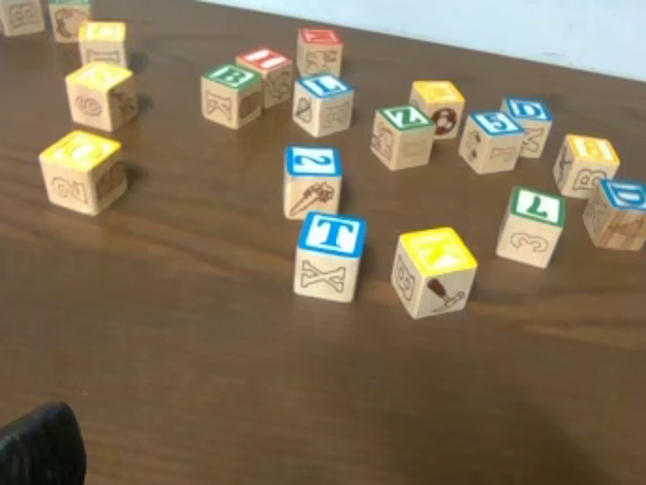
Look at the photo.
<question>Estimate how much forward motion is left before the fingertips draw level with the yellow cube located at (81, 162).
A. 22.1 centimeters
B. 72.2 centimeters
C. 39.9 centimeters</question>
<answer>A. 22.1 centimeters</answer>
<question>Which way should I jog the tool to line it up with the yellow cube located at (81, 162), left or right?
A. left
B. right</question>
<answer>A. left</answer>
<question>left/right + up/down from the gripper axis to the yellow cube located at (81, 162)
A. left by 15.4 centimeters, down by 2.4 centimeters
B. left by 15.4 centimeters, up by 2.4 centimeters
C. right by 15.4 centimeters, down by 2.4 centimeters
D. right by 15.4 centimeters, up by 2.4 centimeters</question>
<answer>A. left by 15.4 centimeters, down by 2.4 centimeters</answer>
